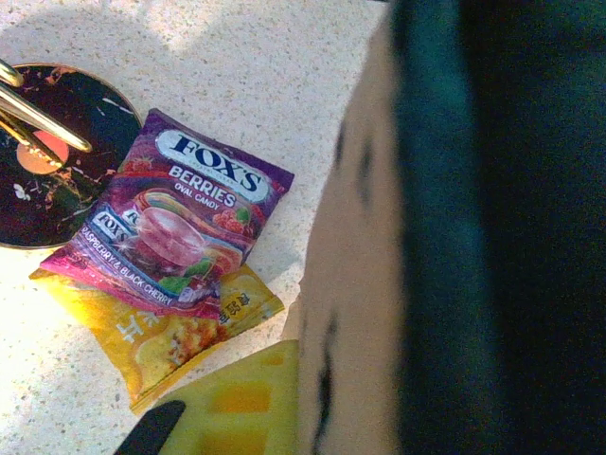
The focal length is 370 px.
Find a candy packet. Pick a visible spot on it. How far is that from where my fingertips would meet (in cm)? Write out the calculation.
Where the fingertips would meet: at (307, 362), depth ~ 9.3 cm
Candy packet: at (177, 220), depth ~ 26.7 cm
Ahead = object depth - fingertip depth = 26.7 - 9.3 = 17.4 cm
Right of the fingertips ~ -9.2 cm
Down from the fingertips ~ -3.9 cm
Distance = sqrt(ahead**2 + right**2 + down**2) = sqrt(17.4**2 + (-9.2)**2 + (-3.9)**2) = 20.1 cm
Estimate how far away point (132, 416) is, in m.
0.28
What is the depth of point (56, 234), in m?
0.28
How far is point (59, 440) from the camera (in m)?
0.27
